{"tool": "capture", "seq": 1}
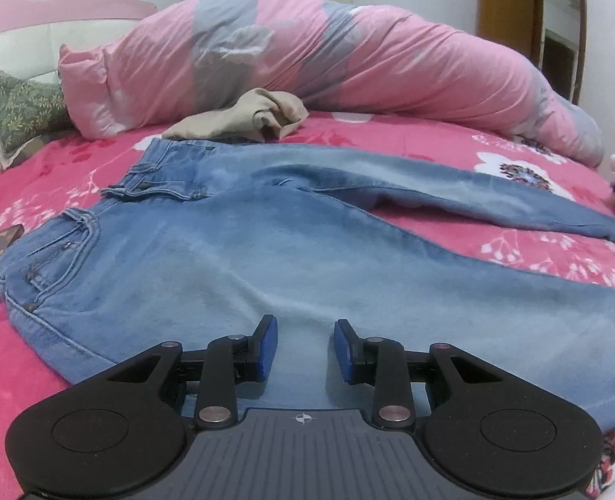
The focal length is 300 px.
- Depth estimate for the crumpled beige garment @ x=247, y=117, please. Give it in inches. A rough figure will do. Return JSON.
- {"value_in": 15}
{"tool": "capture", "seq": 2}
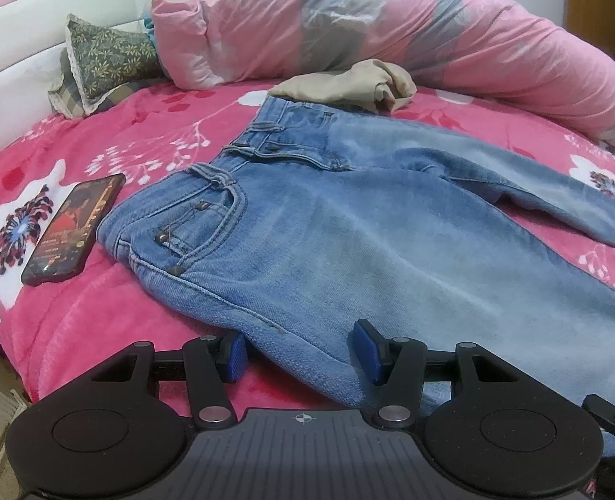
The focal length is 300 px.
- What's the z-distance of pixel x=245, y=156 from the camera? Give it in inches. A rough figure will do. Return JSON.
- {"value_in": 11}
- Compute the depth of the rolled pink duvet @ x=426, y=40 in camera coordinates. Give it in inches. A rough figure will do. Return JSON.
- {"value_in": 18}
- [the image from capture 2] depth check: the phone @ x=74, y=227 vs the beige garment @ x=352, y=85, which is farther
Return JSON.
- {"value": "beige garment"}
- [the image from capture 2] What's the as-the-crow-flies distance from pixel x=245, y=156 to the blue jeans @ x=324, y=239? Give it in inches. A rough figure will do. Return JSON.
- {"value_in": 6}
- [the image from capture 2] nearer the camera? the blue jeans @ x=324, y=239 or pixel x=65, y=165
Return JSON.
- {"value": "blue jeans @ x=324, y=239"}
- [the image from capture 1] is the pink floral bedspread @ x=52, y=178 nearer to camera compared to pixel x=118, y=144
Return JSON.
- {"value": true}
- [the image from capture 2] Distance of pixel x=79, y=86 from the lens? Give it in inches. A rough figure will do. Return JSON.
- {"value_in": 18}
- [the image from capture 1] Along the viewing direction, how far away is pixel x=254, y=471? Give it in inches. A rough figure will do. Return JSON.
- {"value_in": 2}
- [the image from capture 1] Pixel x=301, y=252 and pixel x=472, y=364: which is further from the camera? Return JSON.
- {"value": "pixel x=301, y=252"}
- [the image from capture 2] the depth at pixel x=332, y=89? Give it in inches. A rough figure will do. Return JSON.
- {"value_in": 16}
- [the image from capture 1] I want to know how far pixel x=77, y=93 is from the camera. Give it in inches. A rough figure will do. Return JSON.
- {"value_in": 17}
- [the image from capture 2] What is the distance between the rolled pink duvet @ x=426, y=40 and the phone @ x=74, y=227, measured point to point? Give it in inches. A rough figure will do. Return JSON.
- {"value_in": 26}
